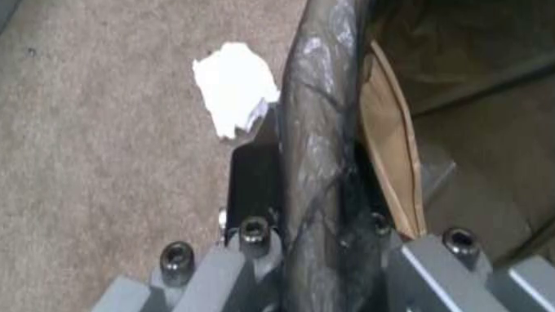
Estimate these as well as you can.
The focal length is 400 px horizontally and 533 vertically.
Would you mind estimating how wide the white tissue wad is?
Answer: Approx. 9 cm.
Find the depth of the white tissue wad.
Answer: Approx. 52 cm.
